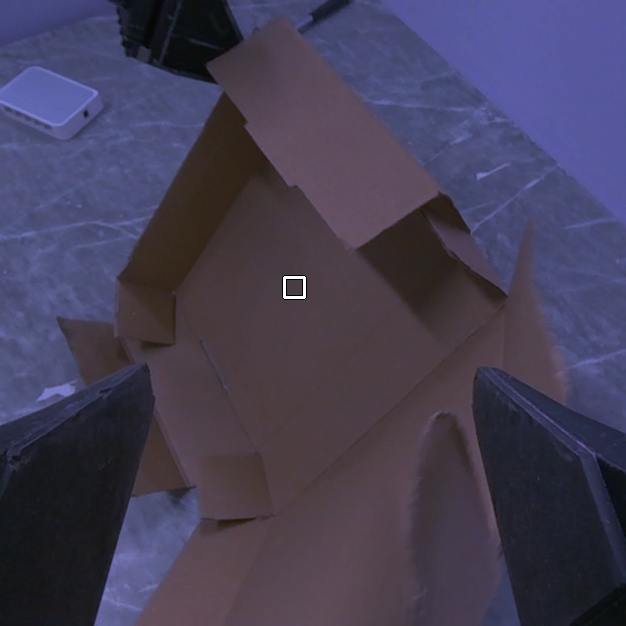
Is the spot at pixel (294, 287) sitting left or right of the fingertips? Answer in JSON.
{"answer": "left"}
